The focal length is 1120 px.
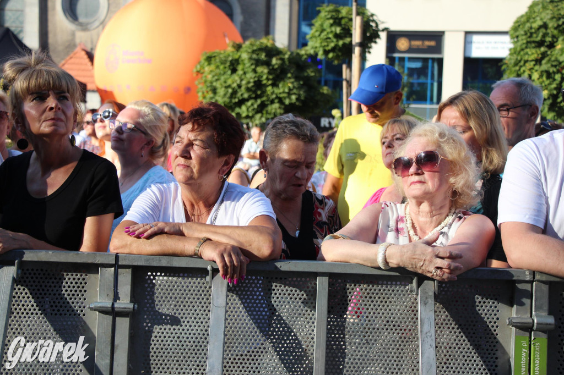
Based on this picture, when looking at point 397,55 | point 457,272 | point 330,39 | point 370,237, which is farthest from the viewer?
point 397,55

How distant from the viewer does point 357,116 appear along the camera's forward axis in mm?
9648

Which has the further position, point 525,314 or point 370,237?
point 370,237

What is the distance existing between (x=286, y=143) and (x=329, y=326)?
8.30 ft

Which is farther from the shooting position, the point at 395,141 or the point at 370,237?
the point at 395,141

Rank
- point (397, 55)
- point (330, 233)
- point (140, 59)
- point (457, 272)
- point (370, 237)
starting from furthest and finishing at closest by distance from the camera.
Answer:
1. point (397, 55)
2. point (140, 59)
3. point (330, 233)
4. point (370, 237)
5. point (457, 272)

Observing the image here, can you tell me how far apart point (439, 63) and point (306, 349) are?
4654cm

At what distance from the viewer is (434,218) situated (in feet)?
17.8

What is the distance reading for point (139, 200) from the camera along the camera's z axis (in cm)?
568

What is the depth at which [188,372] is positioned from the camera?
4.62m

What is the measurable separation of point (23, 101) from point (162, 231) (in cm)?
141

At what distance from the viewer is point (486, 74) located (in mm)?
50437

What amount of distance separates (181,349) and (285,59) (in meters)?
28.7

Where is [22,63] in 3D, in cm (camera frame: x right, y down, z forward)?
(-144, -69, 621)

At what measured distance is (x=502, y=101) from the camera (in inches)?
342

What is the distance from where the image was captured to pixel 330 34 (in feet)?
73.8

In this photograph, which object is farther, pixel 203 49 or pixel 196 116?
pixel 203 49

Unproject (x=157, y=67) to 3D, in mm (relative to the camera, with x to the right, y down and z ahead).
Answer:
(-3089, -2980, 27734)

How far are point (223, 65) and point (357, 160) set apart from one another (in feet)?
68.5

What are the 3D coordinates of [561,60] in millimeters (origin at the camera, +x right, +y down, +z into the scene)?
(7861, -3570, 31500)

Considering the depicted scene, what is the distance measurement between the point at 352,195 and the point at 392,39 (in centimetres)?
4193

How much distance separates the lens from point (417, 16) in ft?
163

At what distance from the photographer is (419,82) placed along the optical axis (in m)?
50.9
